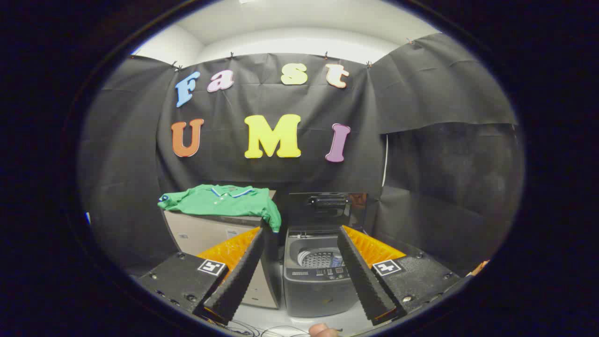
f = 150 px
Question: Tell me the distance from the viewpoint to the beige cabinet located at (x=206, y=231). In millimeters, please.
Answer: I'd estimate 324 mm.

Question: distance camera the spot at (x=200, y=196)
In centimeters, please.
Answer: About 45.1 cm from the camera.

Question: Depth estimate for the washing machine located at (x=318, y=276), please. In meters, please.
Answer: The depth is 0.343 m.

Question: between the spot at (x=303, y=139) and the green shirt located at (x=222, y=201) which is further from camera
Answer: The spot at (x=303, y=139) is the more distant one.

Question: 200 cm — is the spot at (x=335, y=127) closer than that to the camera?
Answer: yes

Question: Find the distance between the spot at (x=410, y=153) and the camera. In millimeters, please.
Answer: Around 713 mm.

